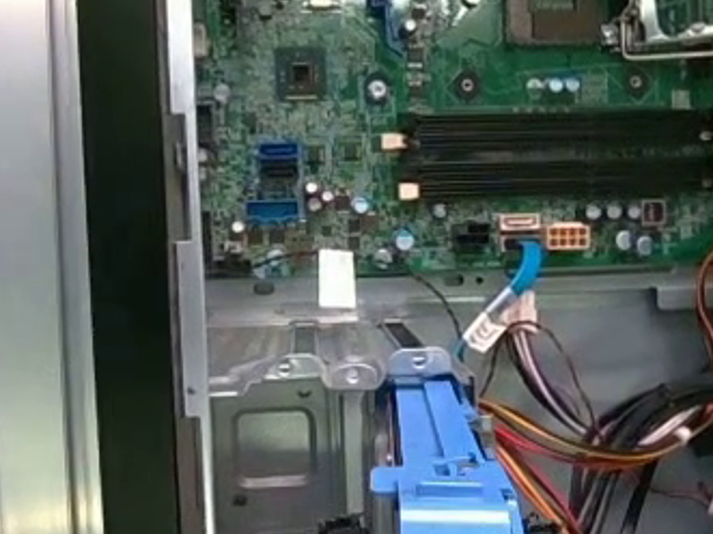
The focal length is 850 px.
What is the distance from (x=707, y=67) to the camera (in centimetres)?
37.0

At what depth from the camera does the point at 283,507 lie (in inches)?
15.19

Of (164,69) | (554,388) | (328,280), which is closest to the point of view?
(164,69)

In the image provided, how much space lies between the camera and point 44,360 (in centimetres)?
37.9

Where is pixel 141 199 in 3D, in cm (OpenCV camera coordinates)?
(-5.2, -1.6, 20.7)

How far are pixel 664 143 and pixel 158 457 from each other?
10.24 inches

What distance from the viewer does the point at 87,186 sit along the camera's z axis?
20.5 cm

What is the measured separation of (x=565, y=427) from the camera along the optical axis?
36.8 centimetres

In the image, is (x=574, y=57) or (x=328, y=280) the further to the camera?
(x=574, y=57)

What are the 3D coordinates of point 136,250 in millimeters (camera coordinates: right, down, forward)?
(-53, -4, 207)

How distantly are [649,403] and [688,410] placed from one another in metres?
0.015

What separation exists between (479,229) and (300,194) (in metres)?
0.077

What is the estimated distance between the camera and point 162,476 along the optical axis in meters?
0.211

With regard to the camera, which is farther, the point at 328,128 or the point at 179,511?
the point at 328,128

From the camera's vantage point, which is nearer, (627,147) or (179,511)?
(179,511)

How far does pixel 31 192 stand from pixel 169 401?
0.202 metres

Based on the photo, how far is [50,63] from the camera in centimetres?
37.2

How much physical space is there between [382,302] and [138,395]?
17.5 centimetres

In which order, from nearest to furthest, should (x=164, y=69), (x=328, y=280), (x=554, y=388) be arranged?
1. (x=164, y=69)
2. (x=328, y=280)
3. (x=554, y=388)

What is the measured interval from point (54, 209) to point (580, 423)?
0.244 m

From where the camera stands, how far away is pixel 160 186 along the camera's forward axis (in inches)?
8.15

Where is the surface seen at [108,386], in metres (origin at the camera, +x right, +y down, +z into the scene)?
(-0.060, 0.029, 0.209)

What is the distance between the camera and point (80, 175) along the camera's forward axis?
1.232 feet
